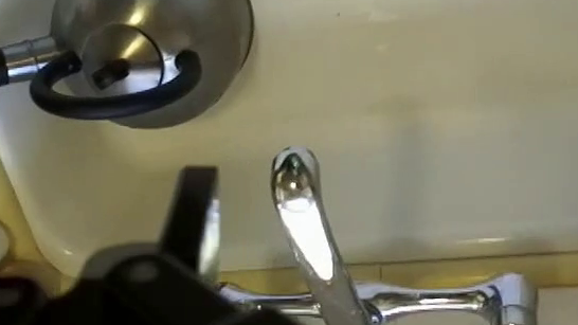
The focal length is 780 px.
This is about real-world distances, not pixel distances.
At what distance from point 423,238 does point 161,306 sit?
60.7cm

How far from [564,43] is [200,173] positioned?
0.649 m

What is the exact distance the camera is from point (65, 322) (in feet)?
0.368

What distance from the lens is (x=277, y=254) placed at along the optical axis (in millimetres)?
774

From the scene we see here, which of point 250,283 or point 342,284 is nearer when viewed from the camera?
point 342,284

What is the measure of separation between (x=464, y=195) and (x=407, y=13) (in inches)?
7.22

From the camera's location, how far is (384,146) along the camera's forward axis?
80.4cm

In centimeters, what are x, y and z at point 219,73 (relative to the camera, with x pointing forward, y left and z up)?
(74.7, 6.7, 8.6)

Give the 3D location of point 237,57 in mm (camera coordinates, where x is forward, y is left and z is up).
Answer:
(765, 51, 104)

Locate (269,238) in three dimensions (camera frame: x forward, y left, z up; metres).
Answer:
(0.778, 0.020, -0.075)

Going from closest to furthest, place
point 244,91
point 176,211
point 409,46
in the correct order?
point 176,211
point 409,46
point 244,91

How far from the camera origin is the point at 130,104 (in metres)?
0.605

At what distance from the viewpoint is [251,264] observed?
0.785m

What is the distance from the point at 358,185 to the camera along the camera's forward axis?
2.534 feet

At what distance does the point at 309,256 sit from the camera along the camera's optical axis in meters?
0.450

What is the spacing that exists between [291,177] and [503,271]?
0.319 m

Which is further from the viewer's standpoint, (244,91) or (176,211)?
(244,91)

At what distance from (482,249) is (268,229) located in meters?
0.214

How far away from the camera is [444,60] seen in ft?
2.507

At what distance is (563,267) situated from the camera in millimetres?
659

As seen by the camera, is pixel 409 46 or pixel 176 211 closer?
pixel 176 211

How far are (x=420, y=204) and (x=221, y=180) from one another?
0.232 metres

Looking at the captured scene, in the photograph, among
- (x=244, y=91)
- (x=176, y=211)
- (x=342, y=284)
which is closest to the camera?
(x=176, y=211)
